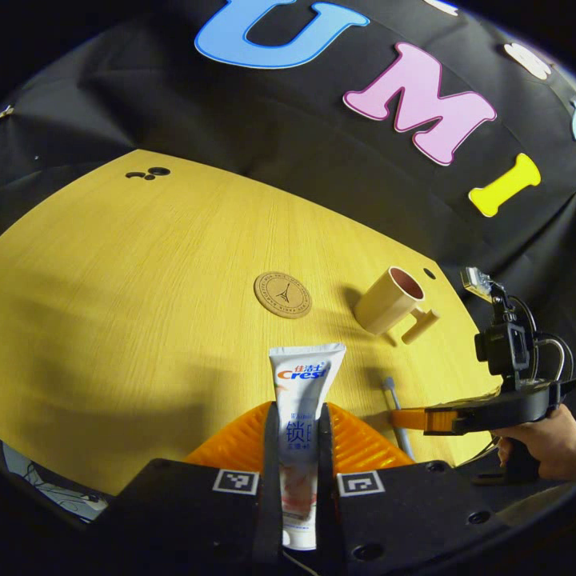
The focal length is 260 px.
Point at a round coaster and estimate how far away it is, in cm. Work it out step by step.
Location: (283, 297)
Edge pixels: (255, 281), (310, 308)
Size in pixels = sqrt((310 - 255)**2 + (308 - 281)**2) = 61 px
True size ~ 9.7 cm
Depth = focal length * true size / size in pixels = 260 * 9.7 / 61 = 41.3 cm
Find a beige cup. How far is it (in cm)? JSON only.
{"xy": [394, 297], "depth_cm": 37.4}
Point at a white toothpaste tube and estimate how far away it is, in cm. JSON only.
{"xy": [305, 365], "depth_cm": 12.6}
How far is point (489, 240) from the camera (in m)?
0.76
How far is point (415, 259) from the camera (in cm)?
82.4
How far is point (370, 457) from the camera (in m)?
0.08
